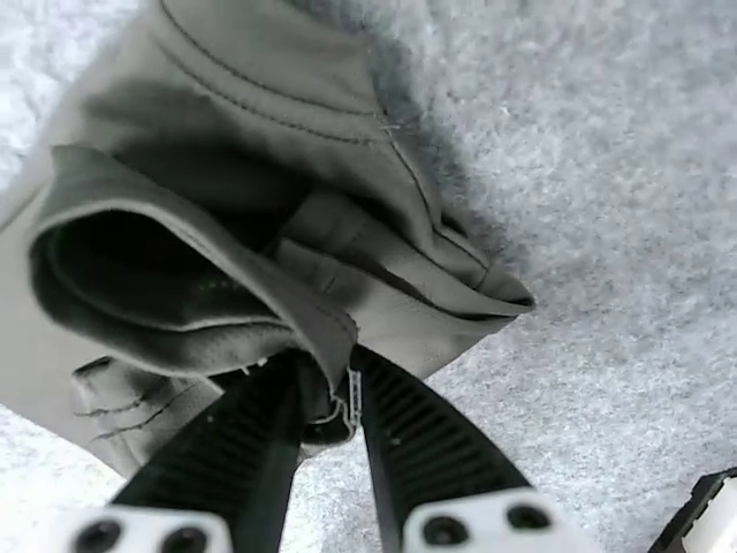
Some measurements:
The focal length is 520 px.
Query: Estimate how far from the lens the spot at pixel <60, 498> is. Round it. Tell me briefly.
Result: I'd estimate 25 centimeters.
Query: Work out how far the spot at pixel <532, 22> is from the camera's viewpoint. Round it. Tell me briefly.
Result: Close to 14 centimeters.
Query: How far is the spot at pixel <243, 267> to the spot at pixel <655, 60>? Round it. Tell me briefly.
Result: It's about 13 centimeters.
